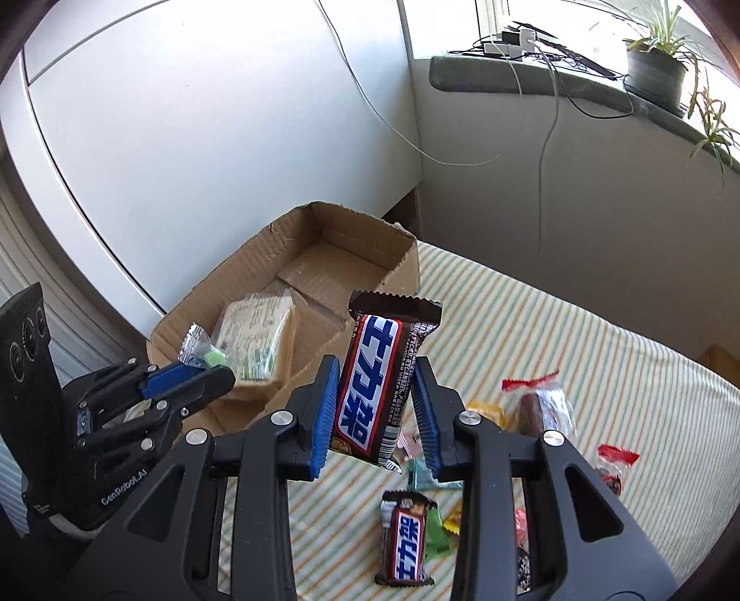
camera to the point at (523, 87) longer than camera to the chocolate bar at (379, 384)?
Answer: Yes.
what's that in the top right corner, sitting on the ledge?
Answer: a potted plant
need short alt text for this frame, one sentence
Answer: A robot gripper holds a wrapped snack bar above a striped cloth, with an open cardboard box and more snacks nearby.
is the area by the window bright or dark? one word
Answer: Bright
